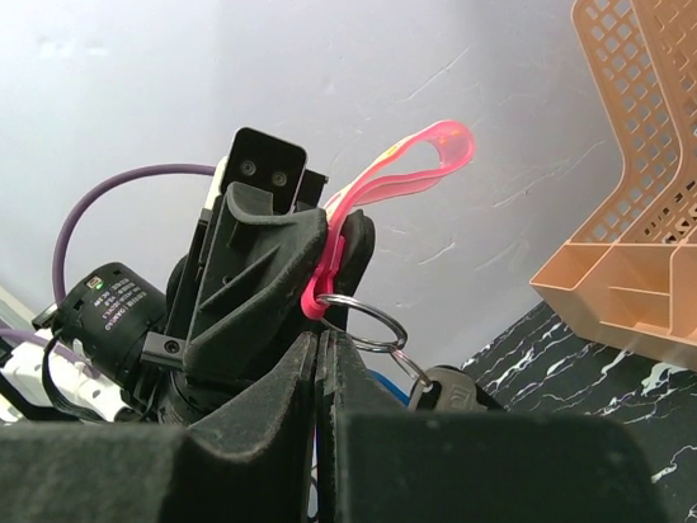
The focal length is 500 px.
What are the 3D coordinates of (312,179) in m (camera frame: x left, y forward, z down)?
(0.021, 0.297, -0.048)

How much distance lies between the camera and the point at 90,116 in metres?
0.693

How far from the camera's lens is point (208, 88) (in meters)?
0.675

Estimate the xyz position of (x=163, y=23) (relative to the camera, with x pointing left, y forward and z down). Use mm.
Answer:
(240, 655, -308)

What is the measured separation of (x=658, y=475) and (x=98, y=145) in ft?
2.587

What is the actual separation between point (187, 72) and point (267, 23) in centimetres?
12.5

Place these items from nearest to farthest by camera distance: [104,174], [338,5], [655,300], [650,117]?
[655,300]
[650,117]
[338,5]
[104,174]

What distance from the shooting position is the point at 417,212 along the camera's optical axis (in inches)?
27.82

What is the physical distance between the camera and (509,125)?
2.185ft

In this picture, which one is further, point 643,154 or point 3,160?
point 3,160

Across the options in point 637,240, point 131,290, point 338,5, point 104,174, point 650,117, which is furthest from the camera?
point 104,174

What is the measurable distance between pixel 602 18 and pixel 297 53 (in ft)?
1.181

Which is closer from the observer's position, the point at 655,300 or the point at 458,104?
the point at 655,300

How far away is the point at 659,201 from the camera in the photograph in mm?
490

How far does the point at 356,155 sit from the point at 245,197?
47.2 centimetres

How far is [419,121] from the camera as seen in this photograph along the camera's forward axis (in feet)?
2.205

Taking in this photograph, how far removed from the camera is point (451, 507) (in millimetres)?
30

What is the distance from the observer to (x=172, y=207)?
0.716 meters

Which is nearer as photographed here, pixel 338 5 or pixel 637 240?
pixel 637 240

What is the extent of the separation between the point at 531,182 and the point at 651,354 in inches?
11.92

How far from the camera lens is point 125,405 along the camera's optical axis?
325 millimetres

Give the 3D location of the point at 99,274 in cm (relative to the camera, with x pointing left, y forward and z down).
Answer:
(13.9, 27.8, 0.7)

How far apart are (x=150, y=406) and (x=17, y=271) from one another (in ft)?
2.077
